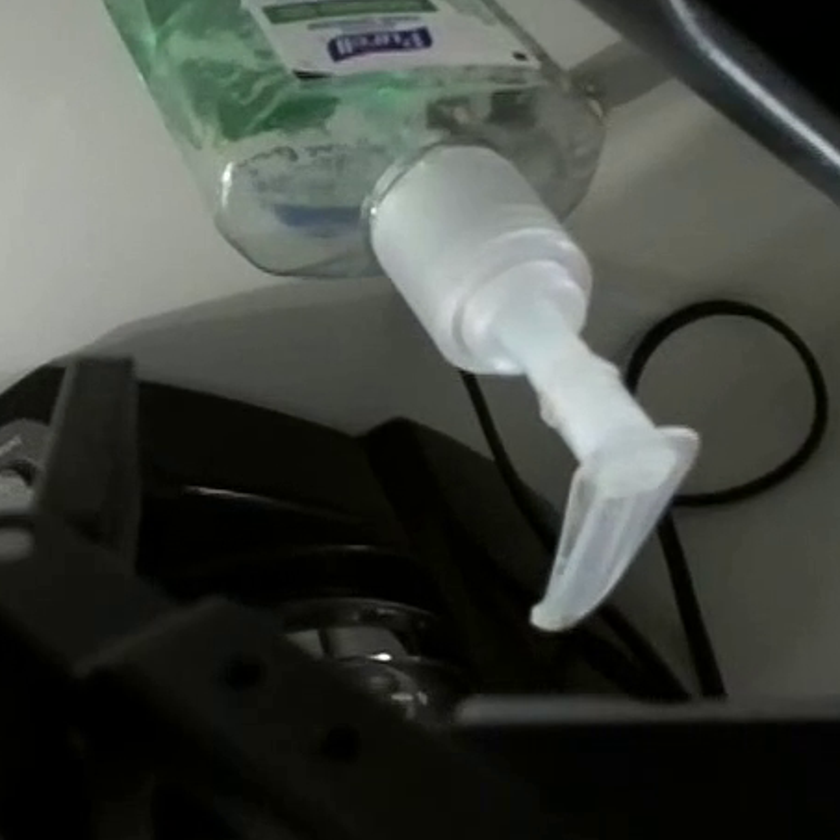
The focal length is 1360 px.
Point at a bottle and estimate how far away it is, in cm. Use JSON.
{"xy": [386, 134], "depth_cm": 22.8}
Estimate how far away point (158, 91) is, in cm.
26.4
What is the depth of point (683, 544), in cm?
50.3
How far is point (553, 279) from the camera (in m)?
0.209
